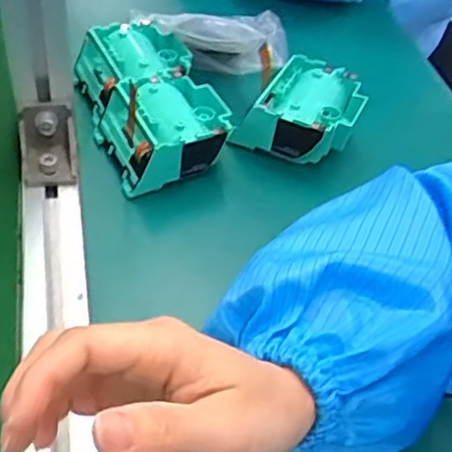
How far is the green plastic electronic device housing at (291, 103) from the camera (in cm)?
47.0
